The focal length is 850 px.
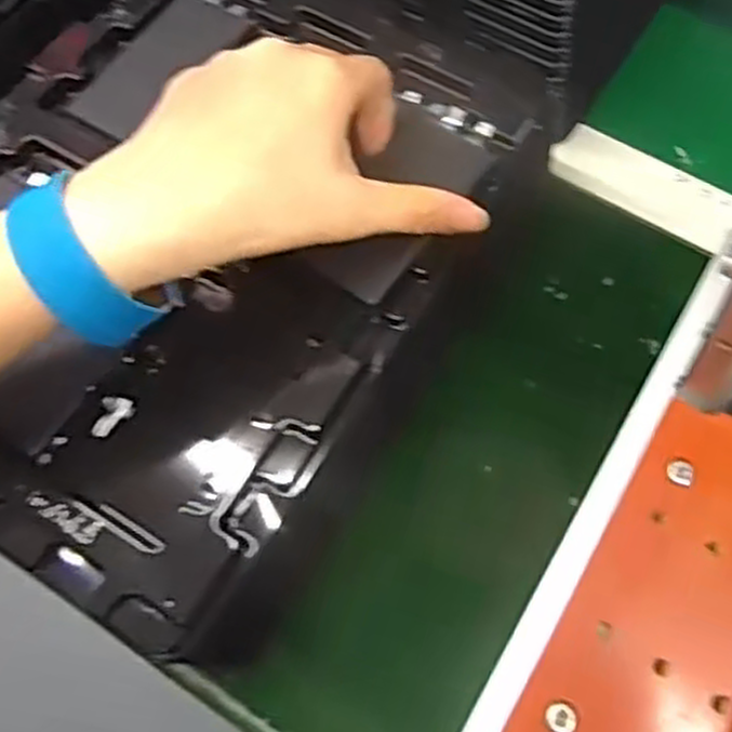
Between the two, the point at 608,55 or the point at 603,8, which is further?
the point at 608,55

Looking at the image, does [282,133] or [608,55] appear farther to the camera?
[608,55]

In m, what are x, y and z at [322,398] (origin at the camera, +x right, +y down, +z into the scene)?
(-0.014, 0.010, 0.351)

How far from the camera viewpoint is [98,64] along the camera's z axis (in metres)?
0.411

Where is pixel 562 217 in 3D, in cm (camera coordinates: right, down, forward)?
(10.3, -7.7, 42.7)

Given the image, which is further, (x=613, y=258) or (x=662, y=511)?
(x=613, y=258)

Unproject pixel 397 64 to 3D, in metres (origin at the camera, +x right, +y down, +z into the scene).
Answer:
(0.014, -0.140, 0.380)

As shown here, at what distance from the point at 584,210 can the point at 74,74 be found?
0.254 meters

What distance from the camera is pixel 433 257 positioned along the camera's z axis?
34.6 centimetres

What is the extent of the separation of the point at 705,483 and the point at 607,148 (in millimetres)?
232

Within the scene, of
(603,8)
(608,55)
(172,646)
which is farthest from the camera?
(608,55)

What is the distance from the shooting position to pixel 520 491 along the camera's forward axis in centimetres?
40.7

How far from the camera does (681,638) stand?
27.7 cm

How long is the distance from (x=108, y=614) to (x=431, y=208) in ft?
0.585

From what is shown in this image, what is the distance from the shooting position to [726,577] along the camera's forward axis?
0.281 metres

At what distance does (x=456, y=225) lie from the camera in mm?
334

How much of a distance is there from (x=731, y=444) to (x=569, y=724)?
10.3cm

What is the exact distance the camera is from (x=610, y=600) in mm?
285

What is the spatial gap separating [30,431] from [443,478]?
17.4 cm

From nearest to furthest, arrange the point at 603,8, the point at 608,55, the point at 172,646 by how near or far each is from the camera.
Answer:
the point at 172,646 → the point at 603,8 → the point at 608,55

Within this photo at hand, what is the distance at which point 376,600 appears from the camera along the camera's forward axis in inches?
15.95

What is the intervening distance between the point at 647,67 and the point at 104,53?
11.76 inches

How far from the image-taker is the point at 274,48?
30.7cm
